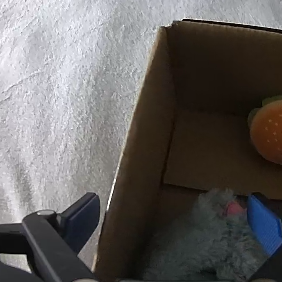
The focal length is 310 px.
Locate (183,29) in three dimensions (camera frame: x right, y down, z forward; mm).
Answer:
(24, -65, 168)

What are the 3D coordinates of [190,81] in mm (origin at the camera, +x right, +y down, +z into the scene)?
(33, -41, 205)

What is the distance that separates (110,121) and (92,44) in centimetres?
10.6

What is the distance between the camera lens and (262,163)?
205mm

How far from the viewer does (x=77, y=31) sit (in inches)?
13.22

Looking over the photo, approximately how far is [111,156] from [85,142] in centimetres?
2.6

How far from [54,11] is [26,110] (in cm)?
15.8

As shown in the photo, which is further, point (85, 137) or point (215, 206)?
point (85, 137)

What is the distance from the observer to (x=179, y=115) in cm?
23.5

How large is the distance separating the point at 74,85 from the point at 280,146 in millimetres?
198

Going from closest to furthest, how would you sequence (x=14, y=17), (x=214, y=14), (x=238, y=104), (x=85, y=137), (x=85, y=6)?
1. (x=238, y=104)
2. (x=85, y=137)
3. (x=214, y=14)
4. (x=85, y=6)
5. (x=14, y=17)

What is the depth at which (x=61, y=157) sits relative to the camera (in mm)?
252

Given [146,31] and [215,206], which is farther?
[146,31]

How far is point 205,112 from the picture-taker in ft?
0.764

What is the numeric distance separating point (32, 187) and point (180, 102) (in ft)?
0.467

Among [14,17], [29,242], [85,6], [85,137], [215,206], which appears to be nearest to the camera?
[29,242]

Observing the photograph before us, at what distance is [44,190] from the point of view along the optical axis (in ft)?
0.796

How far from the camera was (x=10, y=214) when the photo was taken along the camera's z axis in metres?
0.242

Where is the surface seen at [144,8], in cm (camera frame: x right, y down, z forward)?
(0.2, -15.5, 33.6)

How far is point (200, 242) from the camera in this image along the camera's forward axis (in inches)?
5.42

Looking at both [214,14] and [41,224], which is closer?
[41,224]

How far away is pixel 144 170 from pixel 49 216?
71 mm

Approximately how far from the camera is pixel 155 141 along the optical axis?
0.586ft
